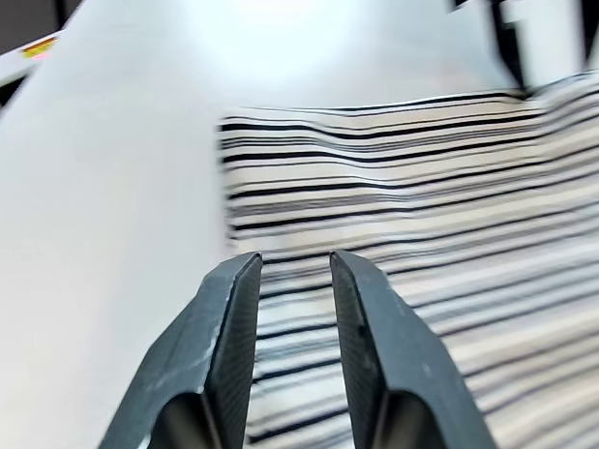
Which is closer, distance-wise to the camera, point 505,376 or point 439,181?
point 505,376

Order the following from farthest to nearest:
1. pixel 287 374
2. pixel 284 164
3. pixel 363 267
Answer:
pixel 284 164 → pixel 287 374 → pixel 363 267

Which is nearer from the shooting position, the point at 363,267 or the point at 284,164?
the point at 363,267

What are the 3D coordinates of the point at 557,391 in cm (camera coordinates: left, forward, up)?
(-12.7, 13.8, -8.2)

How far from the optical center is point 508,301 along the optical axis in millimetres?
158

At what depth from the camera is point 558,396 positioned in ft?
0.449

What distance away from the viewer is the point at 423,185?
0.191 m

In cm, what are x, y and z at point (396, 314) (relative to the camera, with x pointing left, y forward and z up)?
(-2.1, 6.2, -2.0)

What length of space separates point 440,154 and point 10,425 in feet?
0.889

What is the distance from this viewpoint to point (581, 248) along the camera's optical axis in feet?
0.572

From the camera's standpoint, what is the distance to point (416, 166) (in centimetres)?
19.6

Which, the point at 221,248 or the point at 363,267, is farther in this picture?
the point at 221,248

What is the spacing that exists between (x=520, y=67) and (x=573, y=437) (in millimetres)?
234

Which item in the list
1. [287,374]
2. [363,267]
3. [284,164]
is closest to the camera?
[363,267]

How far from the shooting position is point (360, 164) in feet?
0.622

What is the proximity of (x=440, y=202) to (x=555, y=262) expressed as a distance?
0.072 meters

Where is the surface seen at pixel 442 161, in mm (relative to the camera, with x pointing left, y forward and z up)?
(-96, 200, 42)

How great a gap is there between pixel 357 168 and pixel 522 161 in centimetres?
11.7

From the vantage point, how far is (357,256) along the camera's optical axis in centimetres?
8.3

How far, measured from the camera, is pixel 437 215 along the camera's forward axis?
182 mm

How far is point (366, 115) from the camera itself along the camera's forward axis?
204 mm

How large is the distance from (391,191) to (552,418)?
5.49 inches

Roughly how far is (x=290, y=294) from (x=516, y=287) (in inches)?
4.96
